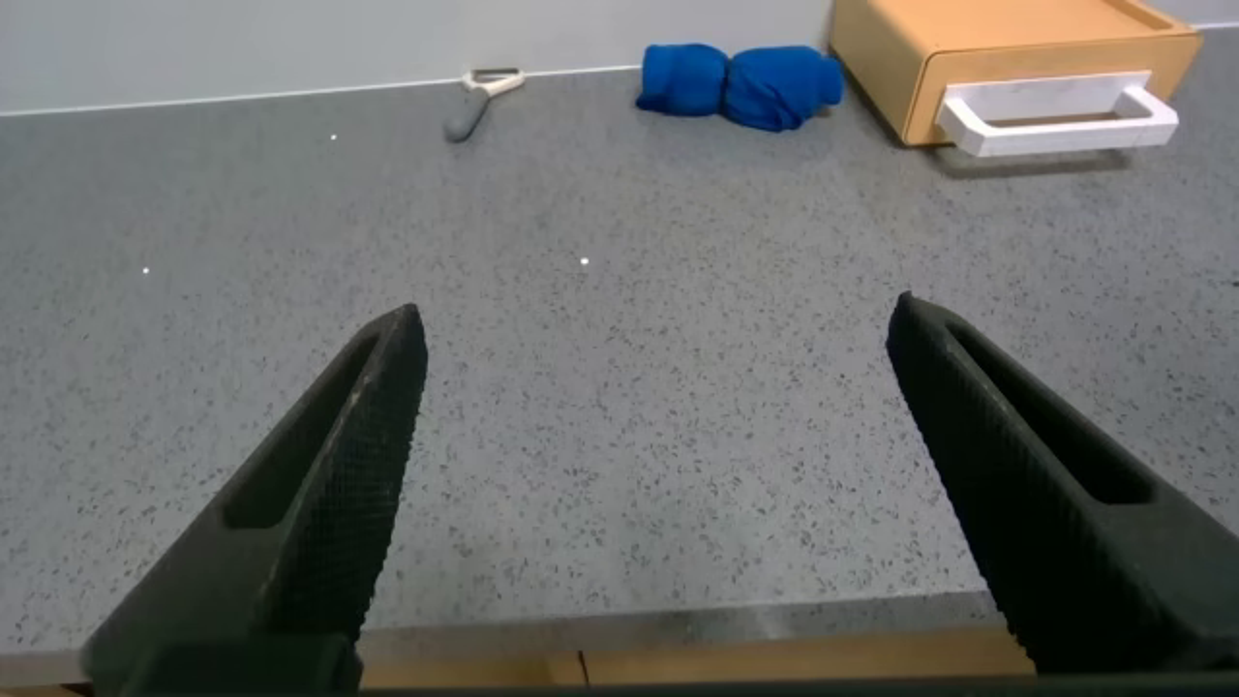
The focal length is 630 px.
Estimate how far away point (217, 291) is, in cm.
42.4
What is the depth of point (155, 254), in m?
0.459
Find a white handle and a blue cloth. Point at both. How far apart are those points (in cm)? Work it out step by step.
White handle: pixel (1048, 97), depth ≈ 46.5 cm
Blue cloth: pixel (682, 68), depth ≈ 53.6 cm
Difference in the image plane ≈ 27.2 cm
Depth difference = 53.6 - 46.5 = 7.1 cm
Straight-line distance = sqrt(difference in the image plane^2 + depth difference^2) = sqrt(27.2^2 + 7.1^2) = 28.1 cm
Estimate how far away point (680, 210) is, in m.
0.460
